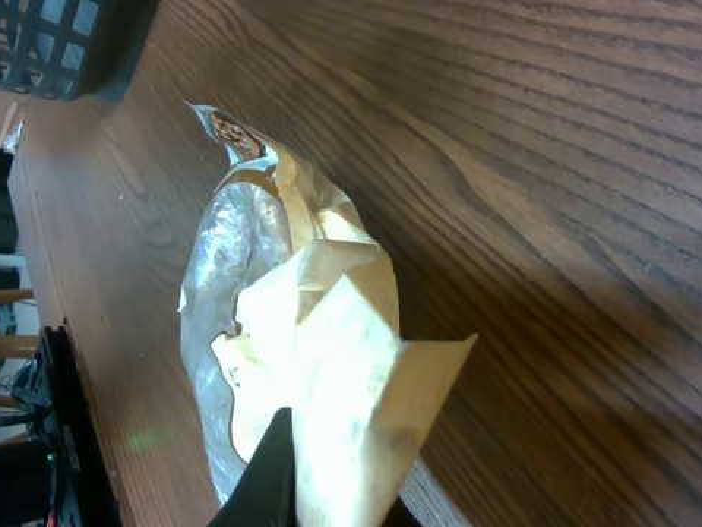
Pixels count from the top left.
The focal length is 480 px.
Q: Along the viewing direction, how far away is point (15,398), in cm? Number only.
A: 44.0
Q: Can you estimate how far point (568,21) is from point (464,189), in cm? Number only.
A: 6.7
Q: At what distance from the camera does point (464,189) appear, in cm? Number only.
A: 18.7
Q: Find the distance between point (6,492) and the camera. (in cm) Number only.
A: 7.0
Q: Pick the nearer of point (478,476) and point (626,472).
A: point (626,472)
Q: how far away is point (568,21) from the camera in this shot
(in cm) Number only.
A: 16.6
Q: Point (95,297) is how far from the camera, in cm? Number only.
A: 43.8
